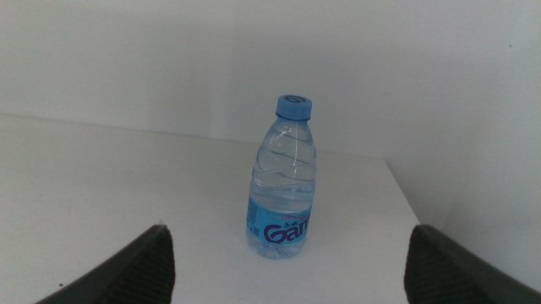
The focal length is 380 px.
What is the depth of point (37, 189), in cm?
45.6
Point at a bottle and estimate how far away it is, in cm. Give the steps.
Position in the image: (282, 184)
Opposite edges: (272, 258), (295, 95)
Span in pixels = √((295 − 272)² + (258 − 95)²) = 165 px
True span ≈ 16.4 cm
Distance = focal length × true span / span in pixels = 380 × 16.4 / 165 = 37.8 cm
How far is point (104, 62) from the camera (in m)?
0.593
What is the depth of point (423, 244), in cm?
10.6
